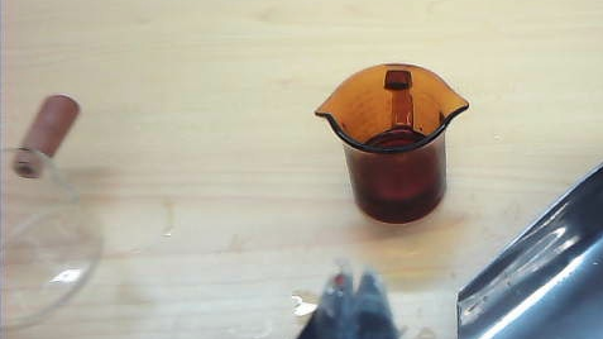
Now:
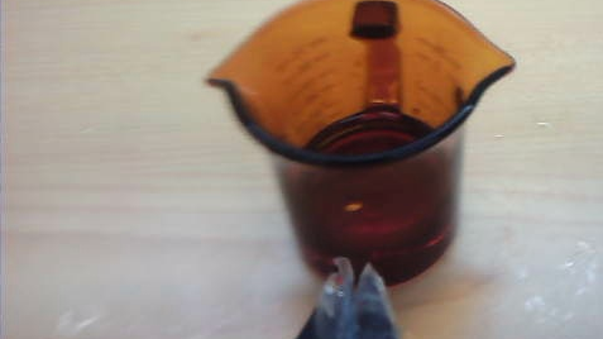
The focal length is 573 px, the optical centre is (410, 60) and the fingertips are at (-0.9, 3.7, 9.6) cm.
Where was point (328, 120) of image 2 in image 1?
[372, 133]
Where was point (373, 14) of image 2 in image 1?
[397, 77]
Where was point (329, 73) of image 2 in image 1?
[373, 108]
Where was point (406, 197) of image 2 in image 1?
[414, 172]
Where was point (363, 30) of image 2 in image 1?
[391, 86]
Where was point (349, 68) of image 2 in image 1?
[384, 105]
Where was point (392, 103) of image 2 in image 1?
[408, 124]
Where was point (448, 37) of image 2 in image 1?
[435, 90]
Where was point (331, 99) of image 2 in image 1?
[374, 122]
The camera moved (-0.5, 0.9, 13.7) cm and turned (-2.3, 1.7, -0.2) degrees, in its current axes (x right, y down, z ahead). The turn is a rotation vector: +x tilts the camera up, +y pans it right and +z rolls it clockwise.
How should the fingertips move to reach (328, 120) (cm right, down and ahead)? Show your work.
Match in image 1: (372, 133)
Lens distortion: small
Corrected for the turn = (372, 133) rotated by (2.3, -1.7, 0.2) degrees = (355, 110)
Parallax in x = 355 - 328 = 27 px
Pixels from centre = 355 - 410 = -55 px
Depth = (focal length · move right - pixels from centre · move ahead) / parallax = (573 · (-0.5) - (-55) · 13.7) / 27 = (-286.5 - (-753.5)) / 27 = 467 / 27 = 17.3 cm
Right of the camera = (x - centre x) · depth / focal length = (328 - 410) · 17.3 / 573 = -2.5 cm
Down from the camera = (y - centre y) · depth / focal length = (120 - 60) · 17.3 / 573 = 1.8 cm
Offset = (right, down, depth) - fingertips = (-2.5, 1.8, 17.3) - (-0.9, 3.7, 9.6) = (-1.6, -1.9, 7.7) cm
Between the fingers? no
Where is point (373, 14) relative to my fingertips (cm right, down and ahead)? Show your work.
Match in image 1: (397, 77)
Lens distortion: small
Corrected for the turn = (397, 77) rotated by (2.3, -1.7, 0.2) degrees = (380, 54)
Parallax in y = 54 - 14 = 40 px
Pixels from centre = 54 - 60 = -6 px
Depth = (focal length · move down - pixels from centre · move ahead) / parallax = (573 · 0.9 - (-6) · 13.7) / 40 = (515.7 - (-82.2)) / 40 = 597.9 / 40 = 14.9 cm
Right of the camera = (x - centre x) · depth / focal length = (373 - 410) · 14.9 / 573 = -1.0 cm
Down from the camera = (y - centre y) · depth / focal length = (14 - 60) · 14.9 / 573 = -1.2 cm
Offset = (right, down, depth) - fingertips = (-1.0, -1.2, 14.9) - (-0.9, 3.7, 9.6) = (-0.1, -4.9, 5.3) cm
Between the fingers? no
